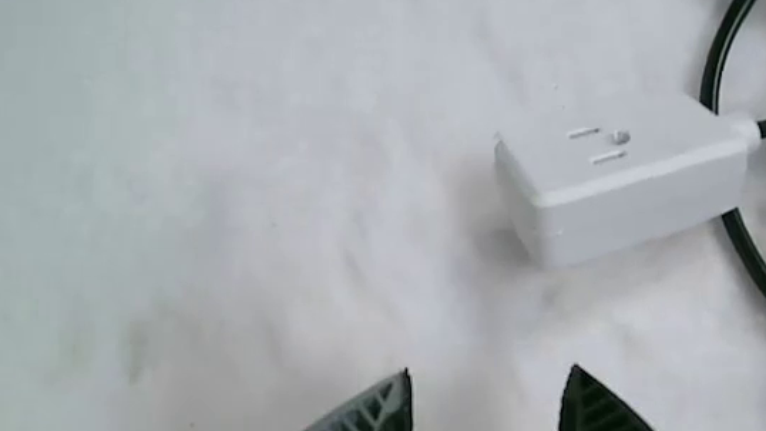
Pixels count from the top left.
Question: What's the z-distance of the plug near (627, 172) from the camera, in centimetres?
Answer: The depth is 11.9 centimetres.

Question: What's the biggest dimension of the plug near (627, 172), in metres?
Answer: It's about 0.055 metres long.

